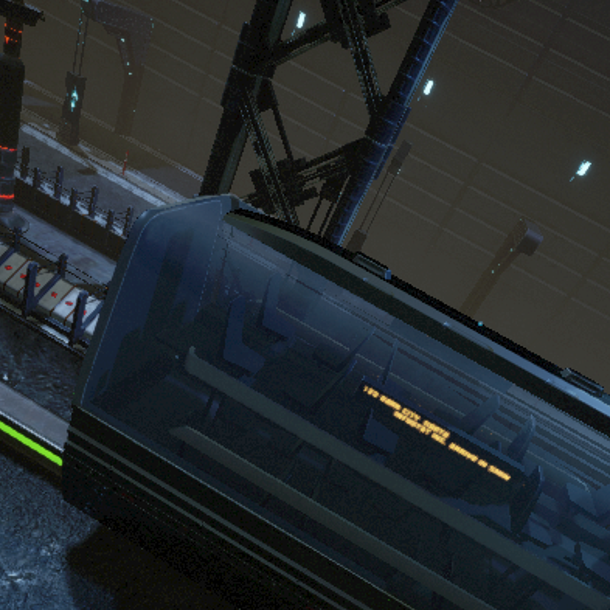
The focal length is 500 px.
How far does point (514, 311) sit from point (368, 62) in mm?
16057

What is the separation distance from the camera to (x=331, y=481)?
24.7 ft

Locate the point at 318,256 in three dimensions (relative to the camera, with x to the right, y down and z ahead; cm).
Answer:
(17, -51, 588)

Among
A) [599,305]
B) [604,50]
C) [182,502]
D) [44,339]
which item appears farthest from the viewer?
[599,305]

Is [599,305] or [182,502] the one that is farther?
[599,305]

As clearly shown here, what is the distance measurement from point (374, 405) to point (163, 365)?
480 cm

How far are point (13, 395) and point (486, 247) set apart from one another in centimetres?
1812

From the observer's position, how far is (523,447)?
20.9 feet

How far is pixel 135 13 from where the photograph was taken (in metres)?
21.8

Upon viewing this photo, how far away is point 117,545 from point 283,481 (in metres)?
3.89

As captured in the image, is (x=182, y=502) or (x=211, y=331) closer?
(x=182, y=502)

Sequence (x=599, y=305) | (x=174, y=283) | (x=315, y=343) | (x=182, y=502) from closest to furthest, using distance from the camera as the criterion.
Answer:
(x=182, y=502) < (x=174, y=283) < (x=315, y=343) < (x=599, y=305)

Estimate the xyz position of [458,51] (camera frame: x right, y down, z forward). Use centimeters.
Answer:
(565, -906, 1962)

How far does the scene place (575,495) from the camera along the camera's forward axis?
6.54 metres

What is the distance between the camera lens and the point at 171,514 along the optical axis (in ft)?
21.2

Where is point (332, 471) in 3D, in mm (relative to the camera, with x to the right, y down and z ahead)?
(455, 2726, 7751)

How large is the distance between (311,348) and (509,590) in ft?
24.6

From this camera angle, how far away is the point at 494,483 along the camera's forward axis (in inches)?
263

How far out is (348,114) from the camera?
845 inches

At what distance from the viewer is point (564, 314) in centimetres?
2082

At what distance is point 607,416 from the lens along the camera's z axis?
5312 mm

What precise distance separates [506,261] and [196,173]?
14.5 metres

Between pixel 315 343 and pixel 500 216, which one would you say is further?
pixel 500 216
